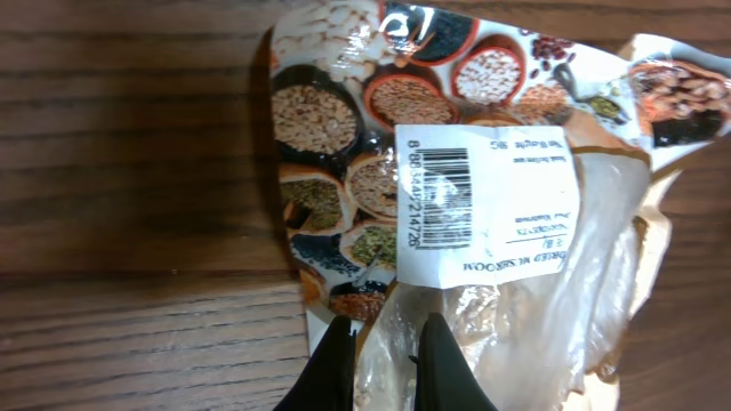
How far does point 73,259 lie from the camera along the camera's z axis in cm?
8.7

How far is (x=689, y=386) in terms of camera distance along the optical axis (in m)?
0.210

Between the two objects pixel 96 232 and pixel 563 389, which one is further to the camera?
pixel 563 389

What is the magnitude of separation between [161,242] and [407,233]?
0.202 ft

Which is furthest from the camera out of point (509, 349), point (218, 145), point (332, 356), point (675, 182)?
point (675, 182)

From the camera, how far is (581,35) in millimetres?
121

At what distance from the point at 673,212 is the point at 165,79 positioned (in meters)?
0.202

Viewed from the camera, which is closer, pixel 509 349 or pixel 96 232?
pixel 96 232

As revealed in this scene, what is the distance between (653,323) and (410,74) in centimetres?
18.4

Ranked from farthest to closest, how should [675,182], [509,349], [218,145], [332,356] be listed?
[675,182]
[509,349]
[218,145]
[332,356]

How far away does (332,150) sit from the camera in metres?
0.086

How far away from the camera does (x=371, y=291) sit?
0.094 meters

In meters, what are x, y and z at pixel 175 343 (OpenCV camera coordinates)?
(-0.052, 0.037, 0.101)

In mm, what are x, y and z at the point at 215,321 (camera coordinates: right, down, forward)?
(-42, 32, 103)

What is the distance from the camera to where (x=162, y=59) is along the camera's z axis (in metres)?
0.083

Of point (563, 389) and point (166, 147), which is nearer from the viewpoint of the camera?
point (166, 147)

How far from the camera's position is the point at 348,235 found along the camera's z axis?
0.090 metres

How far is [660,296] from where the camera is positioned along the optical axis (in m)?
0.177

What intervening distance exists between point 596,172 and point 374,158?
0.069m

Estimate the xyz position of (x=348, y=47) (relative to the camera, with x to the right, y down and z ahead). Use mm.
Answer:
(-4, -37, 86)

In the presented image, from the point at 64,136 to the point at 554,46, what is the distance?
0.123 metres

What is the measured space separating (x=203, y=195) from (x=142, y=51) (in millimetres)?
35

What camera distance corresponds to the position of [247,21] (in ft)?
0.284
